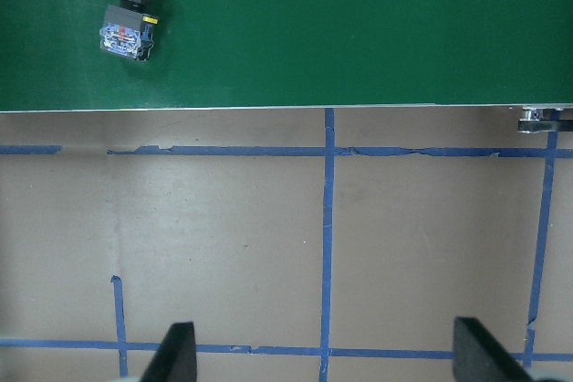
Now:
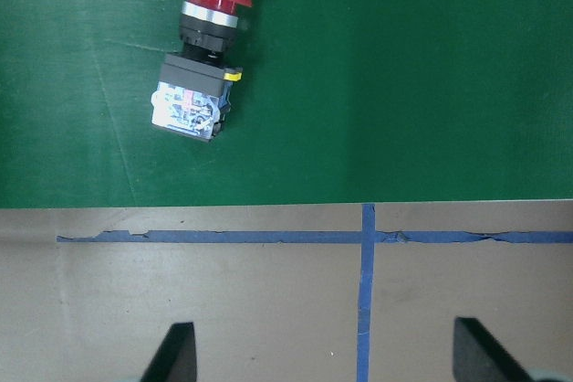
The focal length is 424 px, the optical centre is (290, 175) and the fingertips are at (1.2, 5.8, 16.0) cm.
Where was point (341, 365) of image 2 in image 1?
[311, 251]
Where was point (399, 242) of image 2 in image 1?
[352, 155]
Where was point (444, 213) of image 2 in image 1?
[384, 133]
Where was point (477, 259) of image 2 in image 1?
[409, 169]
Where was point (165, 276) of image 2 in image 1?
[183, 180]
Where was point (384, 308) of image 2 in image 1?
[342, 206]
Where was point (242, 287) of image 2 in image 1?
[239, 188]
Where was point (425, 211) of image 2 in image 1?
[370, 131]
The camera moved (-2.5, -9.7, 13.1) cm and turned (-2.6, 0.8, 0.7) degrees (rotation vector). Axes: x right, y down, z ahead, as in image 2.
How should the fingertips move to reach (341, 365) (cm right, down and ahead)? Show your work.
Match in image 1: (311, 251)
Lens distortion: small
With the camera's turn undone = (311, 251) rotated by (2.6, -0.8, -0.7) degrees = (306, 231)
Disparity in y = 231 - 365 = -134 px
Pixels from centre = 231 - 175 = 56 px
Depth = (focal length * move down - pixels from centre * move ahead) / disparity = (424 * (-9.7) - 56 * 13.1) / (-134) = (-4112.8 - 733.6) / (-134) = -4846.4 / (-134) = 36.2 cm
Right of the camera = (x - centre x) * depth / focal length = (341 - 290) * 36.2 / 424 = 4.4 cm
Down from the camera = (y - centre y) * depth / focal length = (365 - 175) * 36.2 / 424 = 16.2 cm
From the fingertips = (right, down, depth) - fingertips = (4.4, 16.2, 36.2) - (1.2, 5.8, 16.0) = (3.2, 10.4, 20.2) cm
Would closing now pinch that exact spot? no
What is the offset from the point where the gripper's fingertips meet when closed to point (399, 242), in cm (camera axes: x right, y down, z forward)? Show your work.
Match in image 1: (352, 155)
Lens distortion: small
With the camera's turn undone = (352, 155) rotated by (2.6, -0.8, -0.7) degrees = (346, 135)
Disparity in y = 135 - 242 = -107 px
Pixels from centre = 135 - 175 = -40 px
Depth = (focal length * move down - pixels from centre * move ahead) / disparity = (424 * (-9.7) - (-40) * 13.1) / (-107) = (-4112.8 - (-524)) / (-107) = -3588.8 / (-107) = 33.5 cm
Right of the camera = (x - centre x) * depth / focal length = (399 - 290) * 33.5 / 424 = 8.6 cm
Down from the camera = (y - centre y) * depth / focal length = (242 - 175) * 33.5 / 424 = 5.3 cm
From the fingertips = (right, down, depth) - fingertips = (8.6, 5.3, 33.5) - (1.2, 5.8, 16.0) = (7.4, -0.5, 17.5) cm
Would closing now pinch that exact spot? no
